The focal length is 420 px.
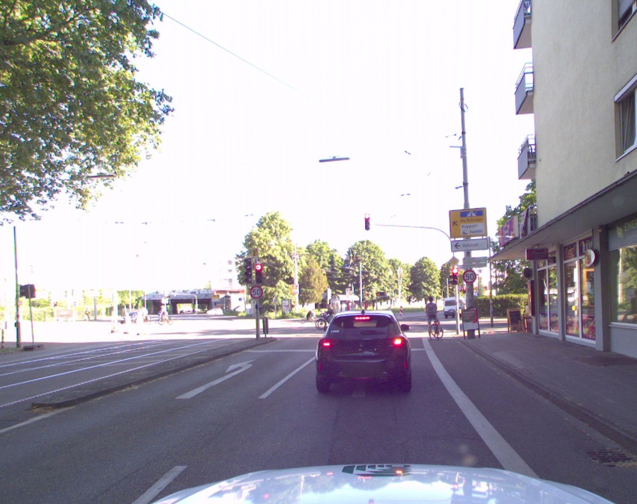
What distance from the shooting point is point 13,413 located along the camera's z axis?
646 cm

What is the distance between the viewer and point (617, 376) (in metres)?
6.41

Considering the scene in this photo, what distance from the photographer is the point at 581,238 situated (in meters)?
11.3

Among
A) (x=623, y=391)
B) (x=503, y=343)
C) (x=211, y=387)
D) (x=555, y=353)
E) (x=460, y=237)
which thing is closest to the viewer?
(x=623, y=391)

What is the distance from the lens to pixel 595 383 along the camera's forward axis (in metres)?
6.15

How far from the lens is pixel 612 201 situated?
7.51 m

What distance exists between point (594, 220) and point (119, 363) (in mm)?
13160

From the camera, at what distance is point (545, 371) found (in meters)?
7.45

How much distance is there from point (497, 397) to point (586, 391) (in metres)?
1.31

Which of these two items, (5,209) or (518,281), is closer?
(5,209)

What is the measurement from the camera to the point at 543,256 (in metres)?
13.0

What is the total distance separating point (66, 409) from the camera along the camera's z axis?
6.64 m

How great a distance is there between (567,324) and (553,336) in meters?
1.41

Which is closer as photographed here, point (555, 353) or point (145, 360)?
point (555, 353)

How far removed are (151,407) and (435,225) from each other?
1400 cm

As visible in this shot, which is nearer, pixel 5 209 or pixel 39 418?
pixel 39 418

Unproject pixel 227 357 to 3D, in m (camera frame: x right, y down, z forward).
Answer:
(-2.68, 3.20, 12.82)

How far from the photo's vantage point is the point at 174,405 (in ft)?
21.5

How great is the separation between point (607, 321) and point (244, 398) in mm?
8926

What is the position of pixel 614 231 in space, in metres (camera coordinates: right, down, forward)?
(7.20, -0.51, 9.41)

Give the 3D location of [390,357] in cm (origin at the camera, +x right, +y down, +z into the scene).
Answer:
(125, 176, 676)

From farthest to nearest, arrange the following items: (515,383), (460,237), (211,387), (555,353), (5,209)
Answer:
(5,209)
(460,237)
(555,353)
(211,387)
(515,383)

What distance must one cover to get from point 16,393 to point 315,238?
70.9 meters
